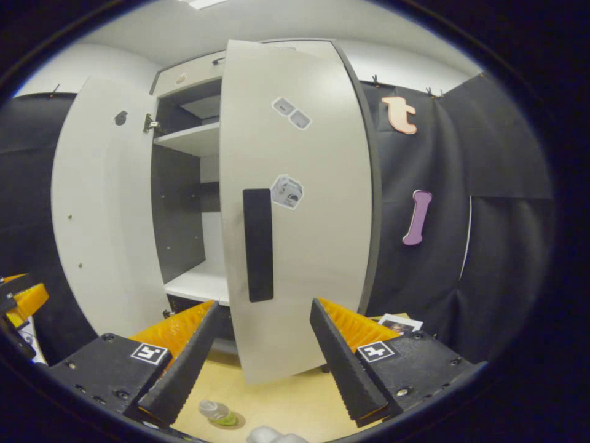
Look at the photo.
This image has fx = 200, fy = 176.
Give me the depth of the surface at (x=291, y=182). 27.9 centimetres.
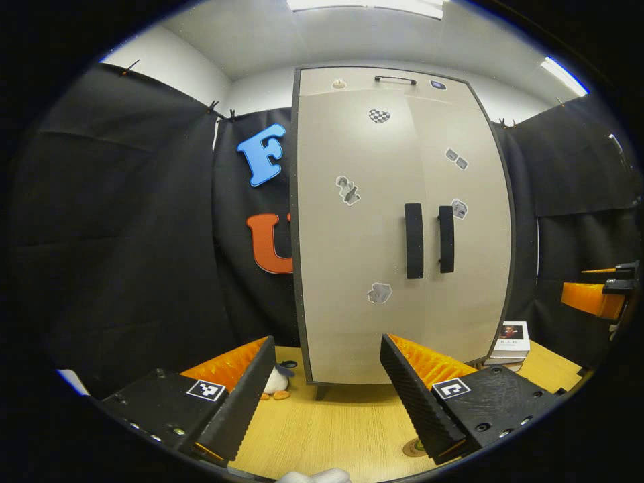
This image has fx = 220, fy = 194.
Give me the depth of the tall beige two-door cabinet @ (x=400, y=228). 36.2 centimetres.
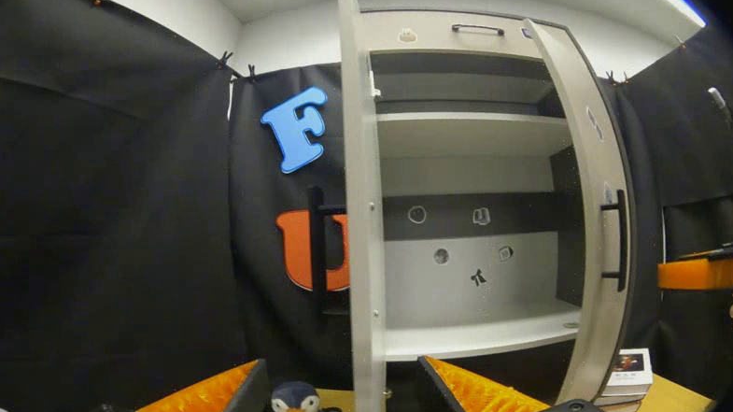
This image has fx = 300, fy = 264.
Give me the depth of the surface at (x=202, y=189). 81.7 centimetres.
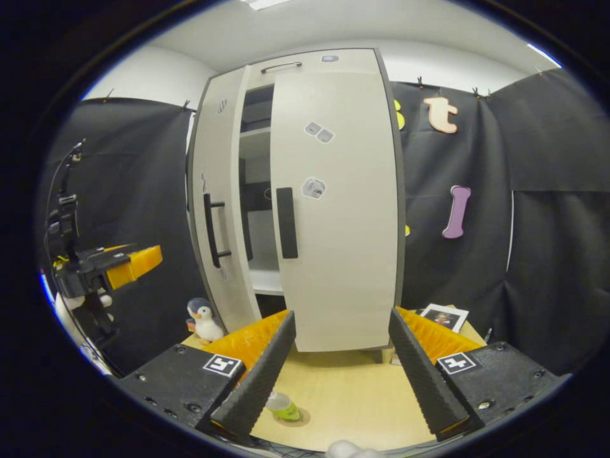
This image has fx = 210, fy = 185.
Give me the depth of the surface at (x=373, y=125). 35.9 centimetres.
